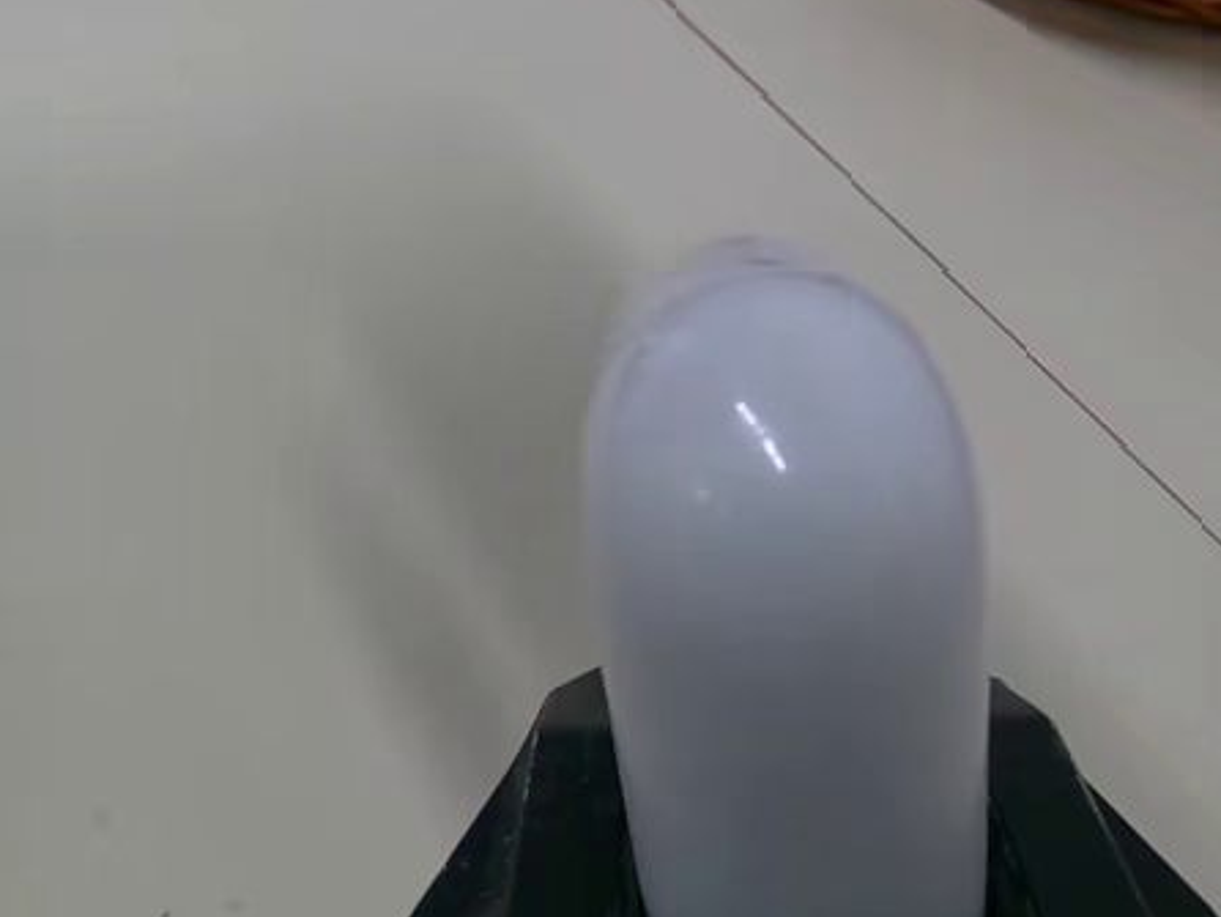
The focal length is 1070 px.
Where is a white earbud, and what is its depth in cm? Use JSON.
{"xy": [781, 494], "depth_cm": 5.8}
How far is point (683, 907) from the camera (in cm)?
6.4
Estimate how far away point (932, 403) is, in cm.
6.5
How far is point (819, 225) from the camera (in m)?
0.295
